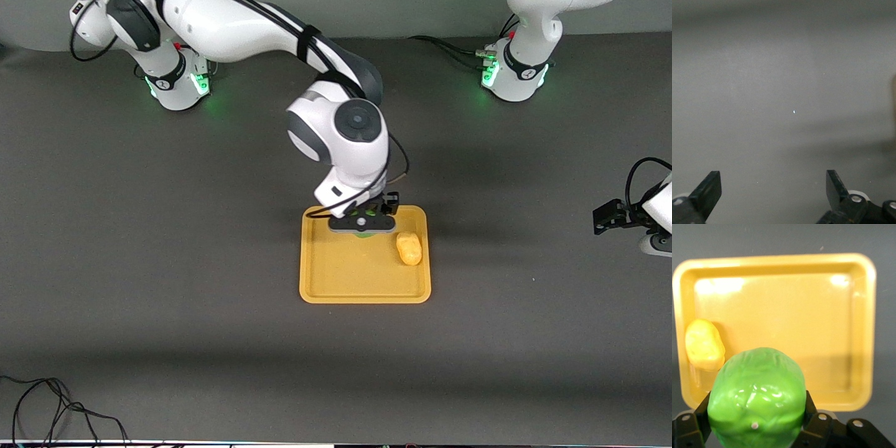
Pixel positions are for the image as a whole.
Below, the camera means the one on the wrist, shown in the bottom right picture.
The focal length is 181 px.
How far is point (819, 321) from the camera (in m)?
0.324
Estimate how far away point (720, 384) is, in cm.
11.5
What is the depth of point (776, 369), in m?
0.117
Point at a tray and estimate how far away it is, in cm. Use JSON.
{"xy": [803, 317], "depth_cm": 32.5}
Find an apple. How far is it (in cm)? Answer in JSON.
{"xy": [757, 396], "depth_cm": 10.4}
